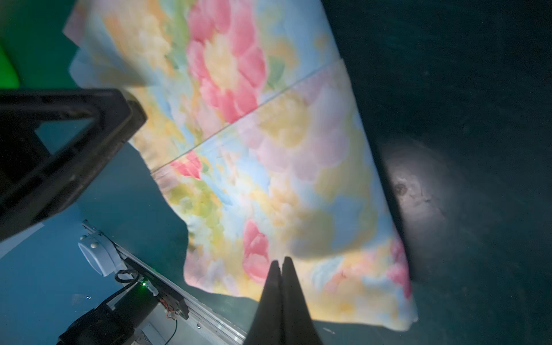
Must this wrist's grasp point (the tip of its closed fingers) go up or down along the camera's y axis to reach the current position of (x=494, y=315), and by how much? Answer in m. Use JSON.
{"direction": "down", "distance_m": 0.028}

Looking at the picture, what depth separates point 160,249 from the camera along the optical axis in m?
0.321

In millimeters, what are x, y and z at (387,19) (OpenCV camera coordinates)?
(43, -52, 76)

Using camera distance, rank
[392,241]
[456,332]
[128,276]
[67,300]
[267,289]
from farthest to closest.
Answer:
1. [67,300]
2. [128,276]
3. [456,332]
4. [392,241]
5. [267,289]

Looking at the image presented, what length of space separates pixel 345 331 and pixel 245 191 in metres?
0.161

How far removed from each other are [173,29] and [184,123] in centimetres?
4.2

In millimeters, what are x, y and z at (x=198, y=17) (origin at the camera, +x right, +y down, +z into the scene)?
(-33, -56, 81)

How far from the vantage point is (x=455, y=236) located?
0.318 feet

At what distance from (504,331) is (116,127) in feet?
0.749

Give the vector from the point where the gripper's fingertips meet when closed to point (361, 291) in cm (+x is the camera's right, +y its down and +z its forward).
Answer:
(4.5, 1.4, 0.7)

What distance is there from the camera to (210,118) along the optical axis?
0.099 metres

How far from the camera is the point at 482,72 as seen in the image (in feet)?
0.228

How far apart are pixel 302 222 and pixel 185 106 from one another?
3.35 inches

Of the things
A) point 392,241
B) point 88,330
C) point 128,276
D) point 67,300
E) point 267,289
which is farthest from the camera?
point 67,300

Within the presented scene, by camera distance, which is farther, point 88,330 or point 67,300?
point 67,300

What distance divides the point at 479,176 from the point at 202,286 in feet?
0.642

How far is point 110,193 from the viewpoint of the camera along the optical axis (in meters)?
0.326

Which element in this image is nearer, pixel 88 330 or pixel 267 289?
pixel 267 289

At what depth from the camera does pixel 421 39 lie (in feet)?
0.242

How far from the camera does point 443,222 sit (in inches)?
3.81

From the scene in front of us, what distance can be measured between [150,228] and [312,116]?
1.085ft

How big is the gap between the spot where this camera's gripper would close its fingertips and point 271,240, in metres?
0.024

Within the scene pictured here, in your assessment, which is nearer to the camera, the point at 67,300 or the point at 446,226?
the point at 446,226

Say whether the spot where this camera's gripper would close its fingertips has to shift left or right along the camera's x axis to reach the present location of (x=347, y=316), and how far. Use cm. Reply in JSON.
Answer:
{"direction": "right", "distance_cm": 3.9}

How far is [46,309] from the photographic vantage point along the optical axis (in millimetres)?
519

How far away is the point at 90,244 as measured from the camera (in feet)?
1.485

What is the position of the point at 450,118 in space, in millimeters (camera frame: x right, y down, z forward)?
(71, -16, 79)
